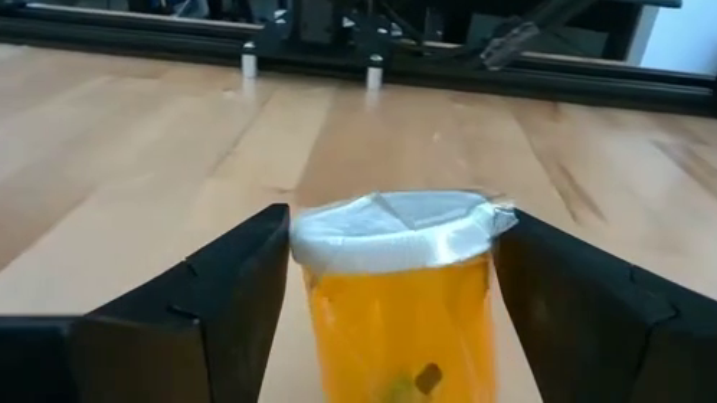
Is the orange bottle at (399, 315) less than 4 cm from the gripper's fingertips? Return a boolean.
true
